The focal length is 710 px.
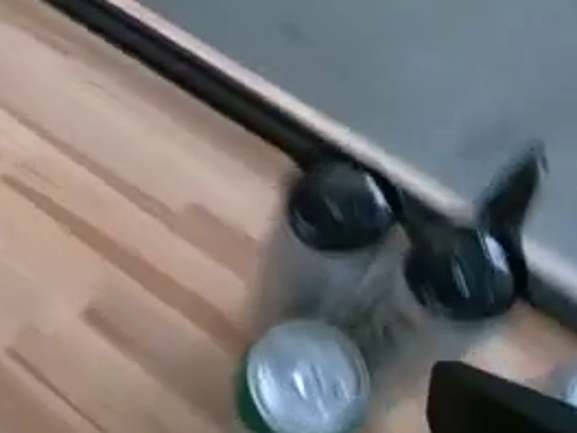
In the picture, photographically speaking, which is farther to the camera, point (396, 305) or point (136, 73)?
point (136, 73)

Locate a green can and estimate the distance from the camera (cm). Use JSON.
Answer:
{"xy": [309, 390], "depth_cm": 31.4}

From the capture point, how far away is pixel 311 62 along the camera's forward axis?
1.657m

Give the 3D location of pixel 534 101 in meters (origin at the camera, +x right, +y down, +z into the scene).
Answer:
(0.524, -0.247, 1.690)

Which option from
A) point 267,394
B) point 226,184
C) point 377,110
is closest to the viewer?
point 267,394

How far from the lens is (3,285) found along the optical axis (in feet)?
1.455

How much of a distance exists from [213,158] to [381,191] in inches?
8.11

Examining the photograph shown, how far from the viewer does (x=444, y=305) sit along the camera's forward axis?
0.310 meters

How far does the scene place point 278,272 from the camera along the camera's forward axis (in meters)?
0.358

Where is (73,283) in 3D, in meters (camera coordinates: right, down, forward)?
(-0.142, 0.044, 0.451)

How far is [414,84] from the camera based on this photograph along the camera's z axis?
5.474 feet

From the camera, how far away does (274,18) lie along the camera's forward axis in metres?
1.703

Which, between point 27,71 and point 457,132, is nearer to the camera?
point 27,71

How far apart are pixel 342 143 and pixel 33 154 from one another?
21.8 cm

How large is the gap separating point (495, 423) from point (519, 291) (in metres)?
0.236

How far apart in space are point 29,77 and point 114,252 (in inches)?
6.39

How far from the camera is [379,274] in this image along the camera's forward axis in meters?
0.331

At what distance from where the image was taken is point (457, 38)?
174.5cm
